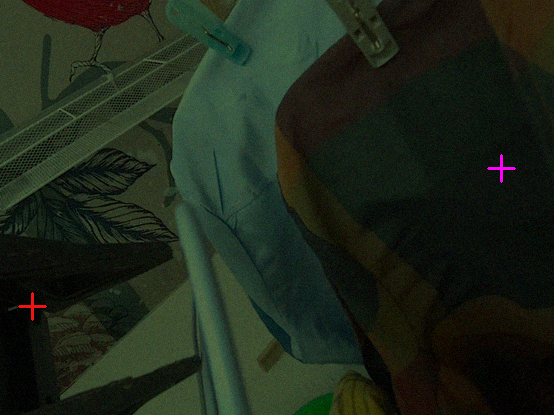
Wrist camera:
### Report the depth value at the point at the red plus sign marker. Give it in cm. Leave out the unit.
17.2

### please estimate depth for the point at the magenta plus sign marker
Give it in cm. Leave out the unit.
20.5

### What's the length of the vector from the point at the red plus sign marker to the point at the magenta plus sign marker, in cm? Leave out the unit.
23.6

